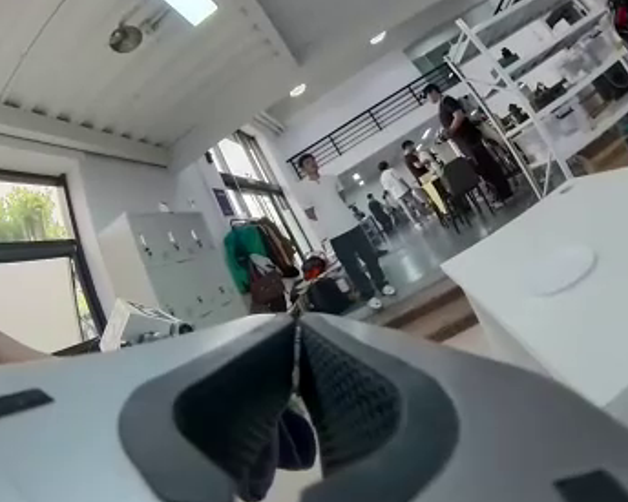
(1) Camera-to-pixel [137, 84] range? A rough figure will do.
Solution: 1.8 m
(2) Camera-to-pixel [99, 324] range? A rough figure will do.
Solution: 1.9 m
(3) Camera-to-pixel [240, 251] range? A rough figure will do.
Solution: 3.3 m
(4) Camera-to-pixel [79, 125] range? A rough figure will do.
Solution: 1.8 m
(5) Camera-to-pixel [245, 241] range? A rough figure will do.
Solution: 3.3 m
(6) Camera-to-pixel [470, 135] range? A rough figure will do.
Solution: 3.0 m
